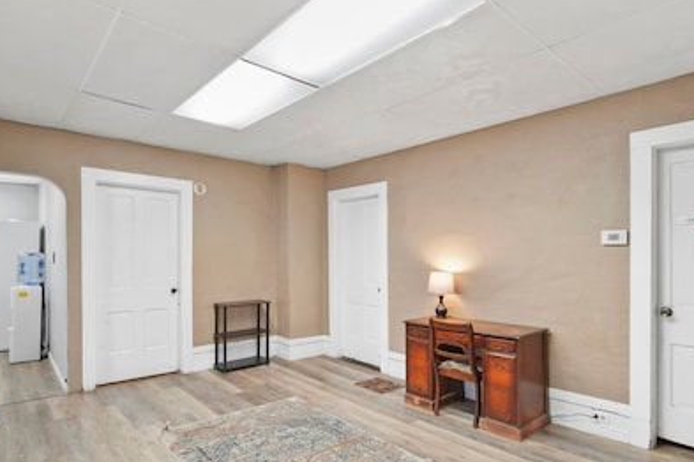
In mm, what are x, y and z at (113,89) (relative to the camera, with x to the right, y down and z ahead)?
(-1692, -1020, 3173)

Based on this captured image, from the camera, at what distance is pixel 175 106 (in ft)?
11.5

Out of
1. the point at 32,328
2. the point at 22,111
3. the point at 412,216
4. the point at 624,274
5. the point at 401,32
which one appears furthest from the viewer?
the point at 32,328

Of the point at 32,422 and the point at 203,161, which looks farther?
the point at 203,161

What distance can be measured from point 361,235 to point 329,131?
1.65m

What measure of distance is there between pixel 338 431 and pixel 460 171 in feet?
8.61

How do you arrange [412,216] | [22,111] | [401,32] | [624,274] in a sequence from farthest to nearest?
[412,216]
[22,111]
[624,274]
[401,32]

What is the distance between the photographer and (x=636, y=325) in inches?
116

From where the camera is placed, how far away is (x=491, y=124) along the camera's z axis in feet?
12.8

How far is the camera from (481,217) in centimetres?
399

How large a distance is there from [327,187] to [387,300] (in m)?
1.83

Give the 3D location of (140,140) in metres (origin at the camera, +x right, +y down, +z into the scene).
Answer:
(-2.14, -0.93, 4.49)

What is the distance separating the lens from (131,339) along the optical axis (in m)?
4.56

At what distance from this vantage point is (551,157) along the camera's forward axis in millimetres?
3496

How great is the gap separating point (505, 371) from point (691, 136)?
2005 millimetres

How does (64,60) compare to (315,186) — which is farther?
(315,186)

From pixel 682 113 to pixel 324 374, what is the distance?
3.92 meters

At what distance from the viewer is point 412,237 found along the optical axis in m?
4.62

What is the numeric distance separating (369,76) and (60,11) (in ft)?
5.72

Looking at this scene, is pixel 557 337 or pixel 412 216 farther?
pixel 412 216

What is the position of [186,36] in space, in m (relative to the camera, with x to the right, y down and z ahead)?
(-0.89, -1.07, 2.43)

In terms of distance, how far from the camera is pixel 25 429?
3.21m

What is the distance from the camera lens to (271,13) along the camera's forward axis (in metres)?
2.20
